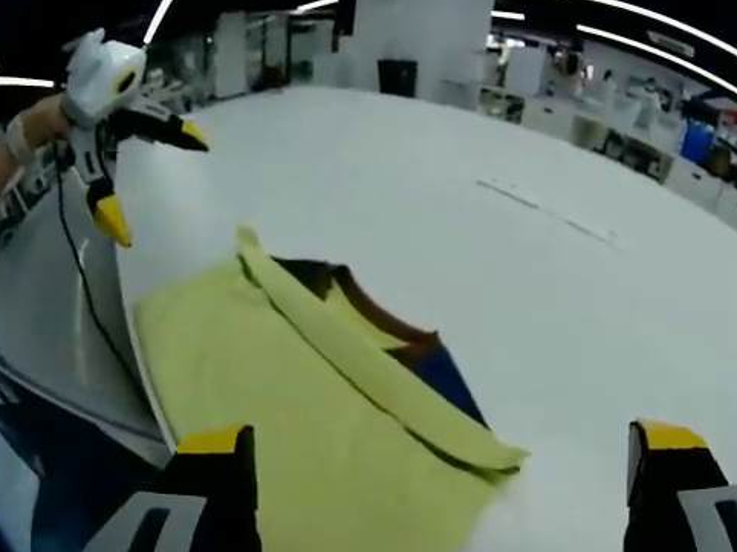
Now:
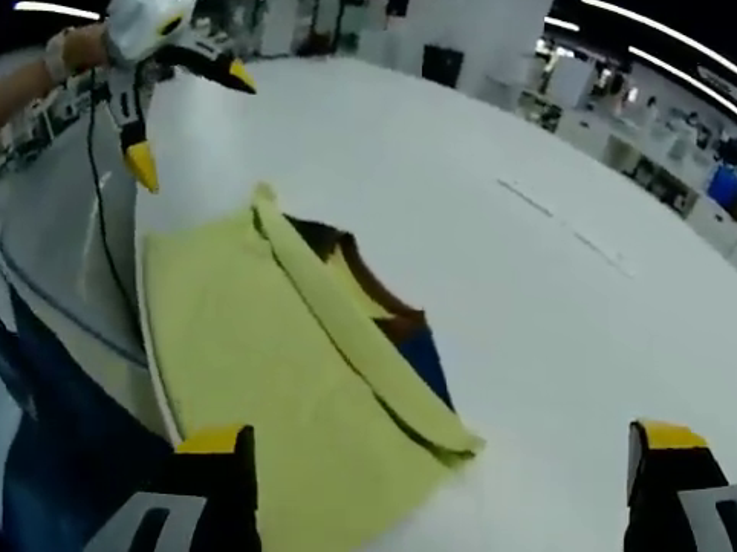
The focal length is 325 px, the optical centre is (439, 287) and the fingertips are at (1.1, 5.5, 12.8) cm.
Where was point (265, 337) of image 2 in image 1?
[277, 388]
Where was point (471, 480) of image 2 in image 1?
[519, 494]
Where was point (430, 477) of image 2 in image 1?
[477, 500]
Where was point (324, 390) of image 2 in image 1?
[348, 430]
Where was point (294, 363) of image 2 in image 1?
[313, 410]
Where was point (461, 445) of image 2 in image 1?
[503, 462]
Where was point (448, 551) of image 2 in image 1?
out of view
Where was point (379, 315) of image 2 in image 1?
[392, 345]
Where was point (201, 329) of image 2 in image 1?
[208, 390]
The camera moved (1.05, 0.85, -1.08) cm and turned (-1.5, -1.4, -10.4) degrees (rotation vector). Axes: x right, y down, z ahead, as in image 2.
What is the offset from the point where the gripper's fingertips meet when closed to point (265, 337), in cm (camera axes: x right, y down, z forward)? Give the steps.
Match in image 1: (277, 388)
Lens distortion: too large to triangulate
Estimated depth ≈ 23.2 cm
Right of the camera ≈ -14.0 cm
Down from the camera ≈ 4.0 cm
From the fingertips = (right, down, depth) - fingertips = (-14.0, 4.0, 23.2) - (1.1, 5.5, 12.8) = (-15.1, -1.5, 10.4) cm
Between the fingers? no
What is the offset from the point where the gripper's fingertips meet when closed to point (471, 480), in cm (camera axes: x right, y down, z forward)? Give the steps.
Match in image 1: (519, 494)
Lens distortion: too large to triangulate
Estimated depth ≈ 19.4 cm
Right of the camera ≈ 2.2 cm
Down from the camera ≈ 13.3 cm
From the fingertips = (right, down, depth) - fingertips = (2.2, 13.3, 19.4) - (1.1, 5.5, 12.8) = (1.1, 7.8, 6.6) cm
Between the fingers? no
